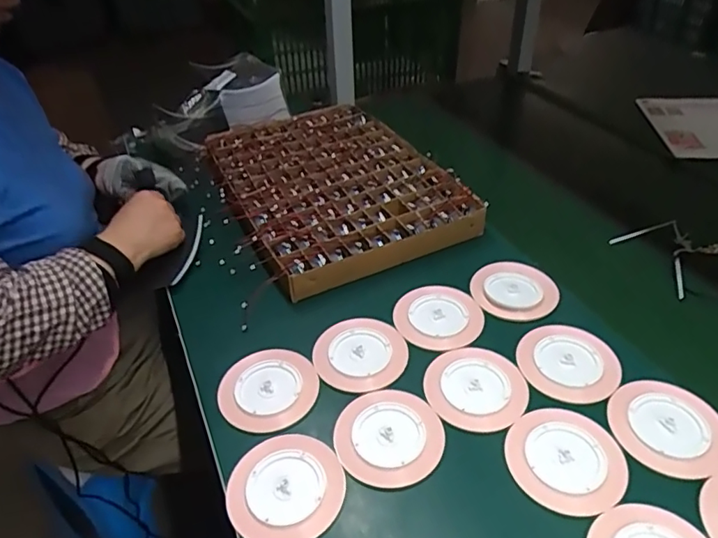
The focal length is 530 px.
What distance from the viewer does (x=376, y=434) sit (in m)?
0.502

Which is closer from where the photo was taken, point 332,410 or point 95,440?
point 332,410

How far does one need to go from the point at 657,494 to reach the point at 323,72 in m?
1.487

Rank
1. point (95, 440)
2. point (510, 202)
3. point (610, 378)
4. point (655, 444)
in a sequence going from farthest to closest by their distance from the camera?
point (510, 202) → point (95, 440) → point (610, 378) → point (655, 444)

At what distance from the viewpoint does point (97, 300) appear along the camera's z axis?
1.906 ft

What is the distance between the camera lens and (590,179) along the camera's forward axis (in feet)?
4.537

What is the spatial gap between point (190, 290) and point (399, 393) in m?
0.305

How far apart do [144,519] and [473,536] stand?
66.9 cm

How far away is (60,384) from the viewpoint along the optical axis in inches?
26.79

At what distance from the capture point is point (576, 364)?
1.825ft

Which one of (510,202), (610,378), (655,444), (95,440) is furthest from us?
(510,202)

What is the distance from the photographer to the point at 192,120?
0.947m

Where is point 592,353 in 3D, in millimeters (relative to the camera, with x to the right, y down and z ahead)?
(247, 89, 564)

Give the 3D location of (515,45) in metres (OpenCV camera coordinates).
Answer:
(0.354, -0.505, 1.207)

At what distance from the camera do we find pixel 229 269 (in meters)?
0.677

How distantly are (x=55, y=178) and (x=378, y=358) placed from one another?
19.32 inches

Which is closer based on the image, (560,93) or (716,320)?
(716,320)

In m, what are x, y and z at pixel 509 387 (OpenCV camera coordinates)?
(0.151, 0.119, 0.534)

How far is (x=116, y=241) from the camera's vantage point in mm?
632

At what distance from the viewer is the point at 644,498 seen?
44.6 centimetres

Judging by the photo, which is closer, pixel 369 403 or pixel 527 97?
pixel 369 403

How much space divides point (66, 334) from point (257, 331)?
19.9 centimetres

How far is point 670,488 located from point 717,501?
0.035 metres
